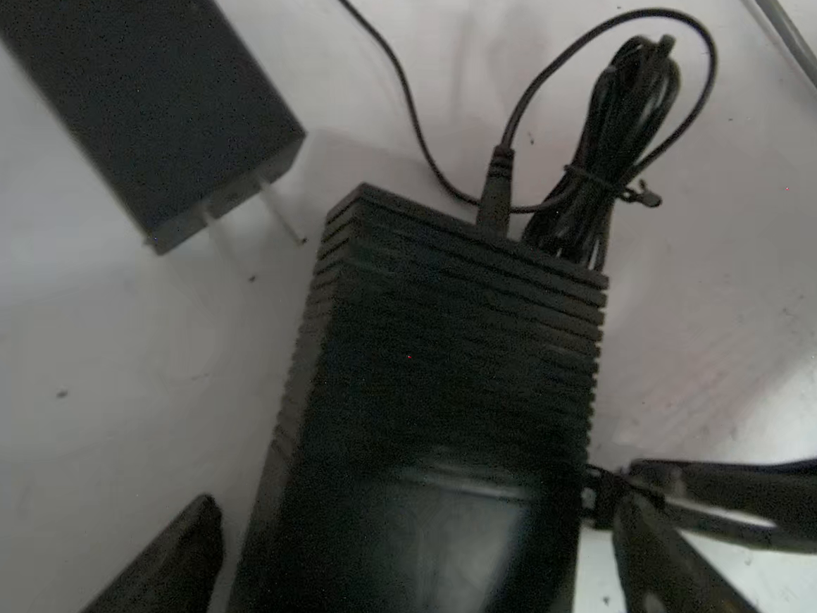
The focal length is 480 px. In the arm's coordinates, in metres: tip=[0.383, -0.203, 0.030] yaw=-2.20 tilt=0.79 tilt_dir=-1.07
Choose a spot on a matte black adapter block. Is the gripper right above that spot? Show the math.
Matte black adapter block: pixel (100, 10)
Going straight down, the gripper lands at: (409, 519)
Gap right in the image ≈ -0.062 m
Gap up in the image ≈ 0.085 m
Image right, in the arm's axes = (cos(yaw), sin(yaw)) = (cos(-2.20), sin(-2.20)) = (-0.589, -0.808)
Image up, in the arm's axes = (-sin(yaw), cos(yaw)) = (0.808, -0.589)
Move = gap right * image right + gap up * image up = -0.062 * (-0.589, -0.808) + 0.085 * (0.808, -0.589) = (0.105, 0.000) m
Goal = tip + move = (0.383, -0.203) + (0.105, 0.000) = (0.488, -0.203) m
Distance to move = sqrt(0.105^2 + 0.000^2) = 0.105 m
Lined up (within 0.02 m)? 0.105 >= 0.02, so no
